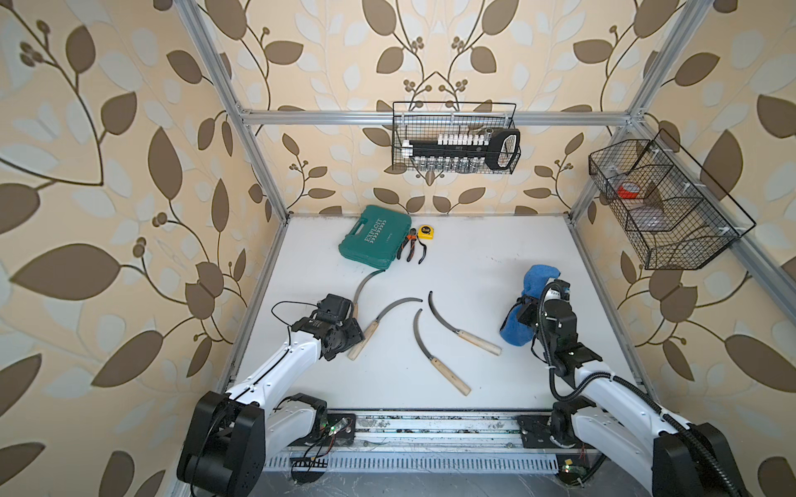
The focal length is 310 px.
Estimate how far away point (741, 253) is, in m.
0.604
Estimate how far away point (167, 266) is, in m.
0.695
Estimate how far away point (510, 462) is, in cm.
72.0
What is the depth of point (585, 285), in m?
1.046
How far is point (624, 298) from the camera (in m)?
0.989
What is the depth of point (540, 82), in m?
0.868
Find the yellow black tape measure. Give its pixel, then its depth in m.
(425, 232), 1.153 m
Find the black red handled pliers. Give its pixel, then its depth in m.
(413, 237), 1.145 m
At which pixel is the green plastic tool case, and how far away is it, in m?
(375, 237), 1.091 m
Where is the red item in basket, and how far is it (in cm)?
(629, 189), 82.2 cm
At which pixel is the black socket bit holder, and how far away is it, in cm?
(500, 148), 85.5 cm
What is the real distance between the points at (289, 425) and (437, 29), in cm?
94.8
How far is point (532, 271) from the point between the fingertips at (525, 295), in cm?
7.6
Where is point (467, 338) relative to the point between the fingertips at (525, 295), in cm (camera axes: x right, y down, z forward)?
-16.3, 13.1, 2.8
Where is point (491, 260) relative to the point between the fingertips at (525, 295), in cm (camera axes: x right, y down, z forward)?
-3.8, -9.2, 22.2
